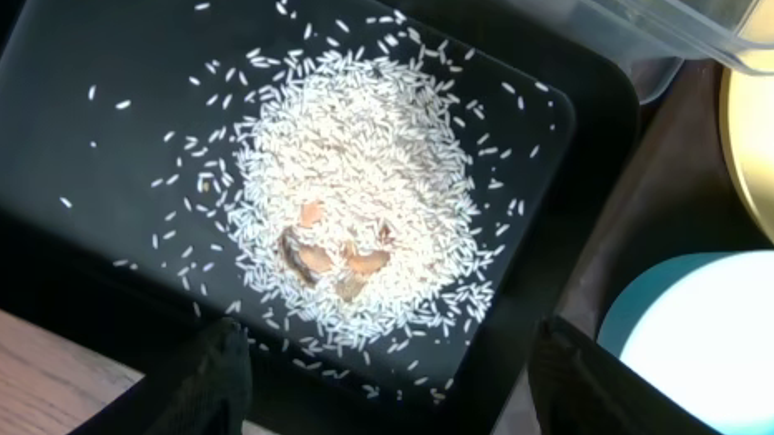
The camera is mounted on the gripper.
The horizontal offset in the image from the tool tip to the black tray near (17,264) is 0.161 m left.
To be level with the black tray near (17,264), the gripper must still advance 0.119 m.
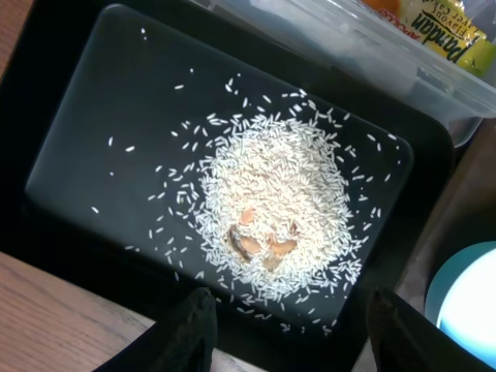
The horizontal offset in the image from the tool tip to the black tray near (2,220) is 0.195 m left.
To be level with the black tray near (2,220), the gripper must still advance 0.122 m.
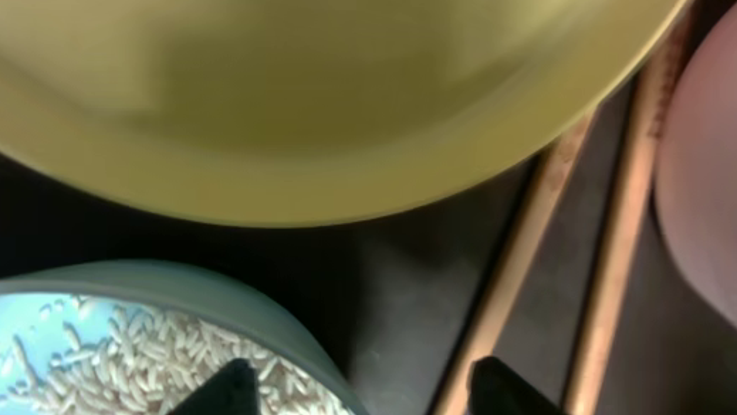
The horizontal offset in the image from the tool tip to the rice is 0.054 m left.
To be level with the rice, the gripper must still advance 0.007 m.
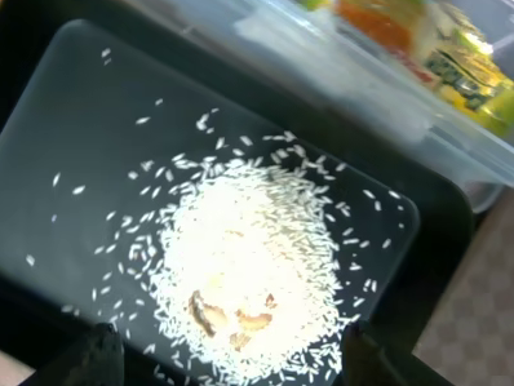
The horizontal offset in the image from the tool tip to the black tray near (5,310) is 0.130 m left.
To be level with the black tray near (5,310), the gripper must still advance 0.120 m.
